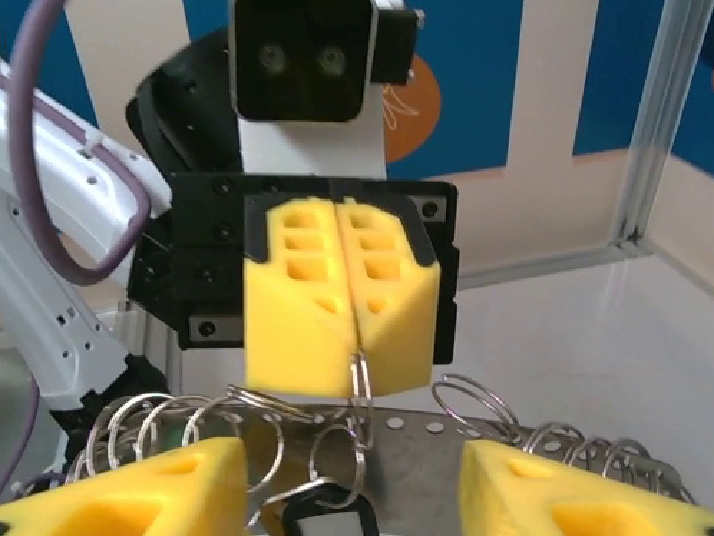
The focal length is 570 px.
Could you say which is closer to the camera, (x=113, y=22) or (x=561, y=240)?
(x=113, y=22)

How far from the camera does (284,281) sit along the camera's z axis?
0.132 m

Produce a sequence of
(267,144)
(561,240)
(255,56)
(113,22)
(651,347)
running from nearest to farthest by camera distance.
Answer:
1. (255,56)
2. (267,144)
3. (113,22)
4. (651,347)
5. (561,240)

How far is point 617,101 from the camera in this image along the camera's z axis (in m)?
0.815

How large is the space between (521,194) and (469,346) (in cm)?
28.9

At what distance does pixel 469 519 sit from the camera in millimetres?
89

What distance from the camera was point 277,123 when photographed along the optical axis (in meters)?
0.179

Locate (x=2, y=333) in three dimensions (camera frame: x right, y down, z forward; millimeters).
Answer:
(-477, 88, 742)

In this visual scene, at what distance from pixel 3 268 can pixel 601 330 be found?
65.3 cm

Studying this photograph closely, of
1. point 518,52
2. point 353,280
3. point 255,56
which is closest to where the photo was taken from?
point 353,280

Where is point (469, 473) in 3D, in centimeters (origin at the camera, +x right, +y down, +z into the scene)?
(1.8, 3.2, 8.9)

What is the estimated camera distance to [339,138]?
20.1 centimetres

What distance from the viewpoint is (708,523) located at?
0.217ft

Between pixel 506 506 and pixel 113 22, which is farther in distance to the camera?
pixel 113 22

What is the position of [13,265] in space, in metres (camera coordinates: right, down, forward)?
(-0.252, -0.002, 0.406)

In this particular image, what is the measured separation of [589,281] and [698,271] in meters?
0.176

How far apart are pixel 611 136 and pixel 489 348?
1.311ft

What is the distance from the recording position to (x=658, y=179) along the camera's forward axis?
879 mm

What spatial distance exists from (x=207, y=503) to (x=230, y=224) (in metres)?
0.124

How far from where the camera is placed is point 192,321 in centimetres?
19.8

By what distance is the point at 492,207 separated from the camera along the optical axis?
0.864 m

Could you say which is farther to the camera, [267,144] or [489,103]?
[489,103]

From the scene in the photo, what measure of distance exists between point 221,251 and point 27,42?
81mm
